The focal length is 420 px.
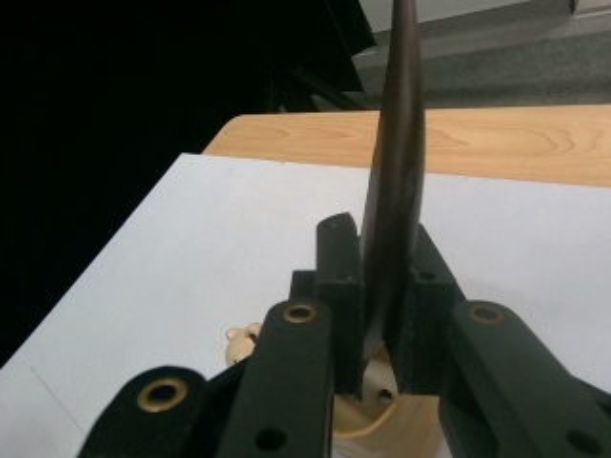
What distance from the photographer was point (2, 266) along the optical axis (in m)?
0.889

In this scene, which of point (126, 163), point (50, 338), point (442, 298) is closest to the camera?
point (442, 298)

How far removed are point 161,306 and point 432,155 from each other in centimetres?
28.5

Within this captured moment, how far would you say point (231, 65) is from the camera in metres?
1.314

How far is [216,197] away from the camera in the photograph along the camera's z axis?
1.512 feet

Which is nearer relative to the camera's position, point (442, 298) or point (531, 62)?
point (442, 298)

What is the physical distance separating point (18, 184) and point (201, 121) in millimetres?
509

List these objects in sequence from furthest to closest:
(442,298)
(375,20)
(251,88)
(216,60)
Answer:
(375,20), (251,88), (216,60), (442,298)

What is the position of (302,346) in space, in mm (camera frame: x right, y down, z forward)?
(0, 18, 65)

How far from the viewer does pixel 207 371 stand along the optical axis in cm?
31.8

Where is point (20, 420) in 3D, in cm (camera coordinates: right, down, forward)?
(-26.2, 17.7, 39.4)

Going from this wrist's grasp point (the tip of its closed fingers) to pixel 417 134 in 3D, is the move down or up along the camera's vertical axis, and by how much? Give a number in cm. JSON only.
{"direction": "up", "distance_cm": 2.3}

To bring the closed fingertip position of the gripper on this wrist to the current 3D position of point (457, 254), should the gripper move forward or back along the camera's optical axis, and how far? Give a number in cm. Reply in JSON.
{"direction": "forward", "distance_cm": 15.7}

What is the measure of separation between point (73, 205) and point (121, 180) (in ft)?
0.422

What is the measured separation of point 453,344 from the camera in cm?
7.1

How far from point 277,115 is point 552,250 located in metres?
0.400

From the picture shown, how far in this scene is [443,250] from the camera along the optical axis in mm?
276

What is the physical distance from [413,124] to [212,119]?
50.32 inches

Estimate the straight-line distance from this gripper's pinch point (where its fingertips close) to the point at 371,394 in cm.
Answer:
13.9

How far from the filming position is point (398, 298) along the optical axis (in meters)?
0.081

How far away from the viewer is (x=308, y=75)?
1455mm

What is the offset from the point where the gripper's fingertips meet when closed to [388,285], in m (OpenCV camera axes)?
(0.001, 0.005, -0.031)

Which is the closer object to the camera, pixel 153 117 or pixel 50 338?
pixel 50 338

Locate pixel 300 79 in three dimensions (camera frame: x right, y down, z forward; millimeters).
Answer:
(-15, -525, 1453)

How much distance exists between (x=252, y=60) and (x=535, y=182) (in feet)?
4.160

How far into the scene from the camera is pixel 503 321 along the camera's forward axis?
0.227 feet

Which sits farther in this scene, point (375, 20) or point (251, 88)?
point (375, 20)
